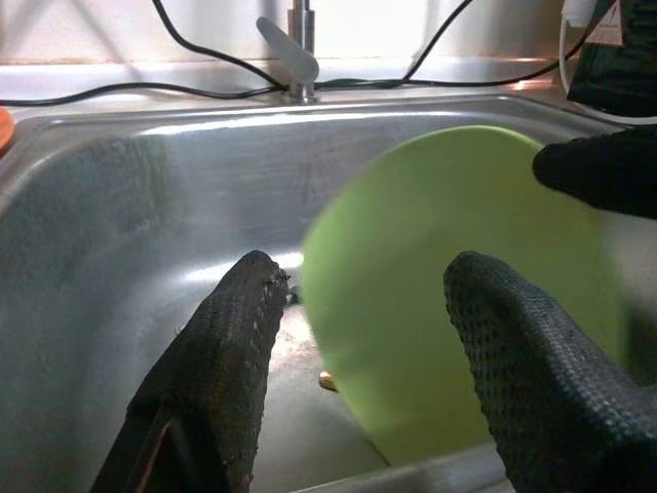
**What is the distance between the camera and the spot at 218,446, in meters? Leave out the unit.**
0.060

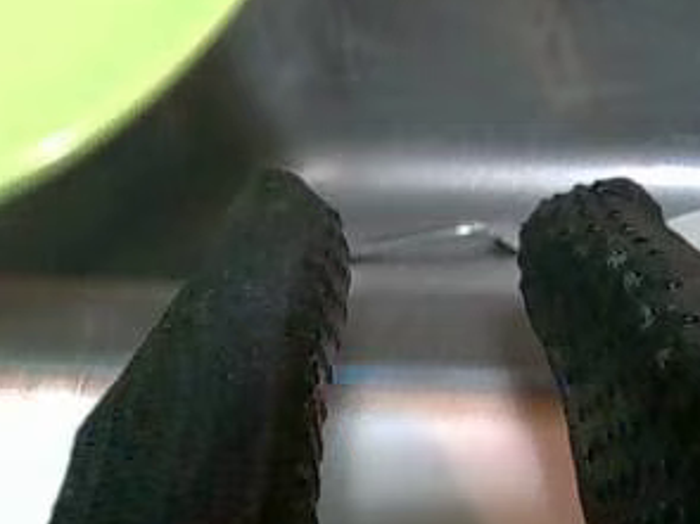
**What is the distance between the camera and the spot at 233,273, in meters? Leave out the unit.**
0.083

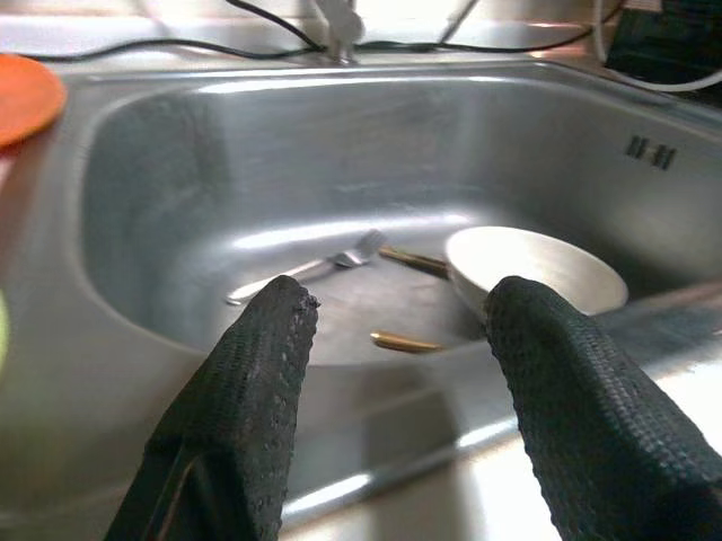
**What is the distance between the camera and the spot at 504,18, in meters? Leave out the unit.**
0.614

